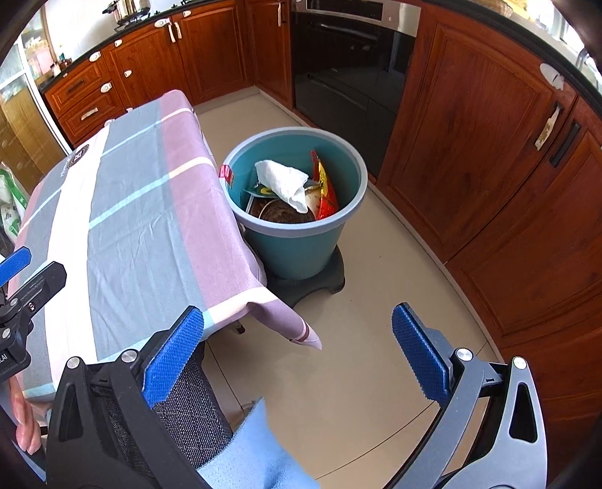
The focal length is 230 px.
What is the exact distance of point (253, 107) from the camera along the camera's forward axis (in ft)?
4.047

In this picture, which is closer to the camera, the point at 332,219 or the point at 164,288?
the point at 164,288

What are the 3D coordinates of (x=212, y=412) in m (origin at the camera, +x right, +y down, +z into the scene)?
(-0.100, 0.198, 0.203)

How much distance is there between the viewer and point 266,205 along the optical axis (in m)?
0.404

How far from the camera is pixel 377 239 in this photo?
78.2 centimetres

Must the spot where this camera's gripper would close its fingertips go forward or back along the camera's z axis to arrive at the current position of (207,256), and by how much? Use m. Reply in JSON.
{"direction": "forward", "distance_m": 0.089}

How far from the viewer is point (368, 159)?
29.80 inches

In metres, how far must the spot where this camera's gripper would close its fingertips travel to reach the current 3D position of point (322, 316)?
0.567

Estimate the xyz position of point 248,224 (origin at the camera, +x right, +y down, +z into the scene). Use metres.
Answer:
(-0.066, -0.025, 0.304)

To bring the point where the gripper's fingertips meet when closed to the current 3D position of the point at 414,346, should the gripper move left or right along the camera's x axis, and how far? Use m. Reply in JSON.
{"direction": "right", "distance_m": 0.047}

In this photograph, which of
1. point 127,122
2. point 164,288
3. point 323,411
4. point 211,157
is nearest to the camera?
point 164,288

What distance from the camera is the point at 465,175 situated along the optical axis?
1.401ft

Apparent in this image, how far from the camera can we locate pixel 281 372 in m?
0.585

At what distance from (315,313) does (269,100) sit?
1.279 meters

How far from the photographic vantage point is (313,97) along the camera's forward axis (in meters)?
0.842

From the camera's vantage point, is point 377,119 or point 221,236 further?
point 377,119

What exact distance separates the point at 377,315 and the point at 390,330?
0.064 meters

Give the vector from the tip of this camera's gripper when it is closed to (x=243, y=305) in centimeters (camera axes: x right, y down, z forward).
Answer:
(-4.9, 1.9, 6.7)

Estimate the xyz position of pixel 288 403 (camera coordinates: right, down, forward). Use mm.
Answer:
(-27, 454, 539)

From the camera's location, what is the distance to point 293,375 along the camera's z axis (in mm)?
580

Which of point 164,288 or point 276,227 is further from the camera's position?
point 276,227

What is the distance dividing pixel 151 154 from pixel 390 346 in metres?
0.757

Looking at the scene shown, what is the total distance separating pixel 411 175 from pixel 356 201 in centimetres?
41.0

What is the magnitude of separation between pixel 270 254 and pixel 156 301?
0.255 m

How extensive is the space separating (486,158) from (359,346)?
1.961ft

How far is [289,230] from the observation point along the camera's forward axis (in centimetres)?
29.3

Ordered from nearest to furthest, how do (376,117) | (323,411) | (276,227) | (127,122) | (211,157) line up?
(276,227), (211,157), (127,122), (323,411), (376,117)
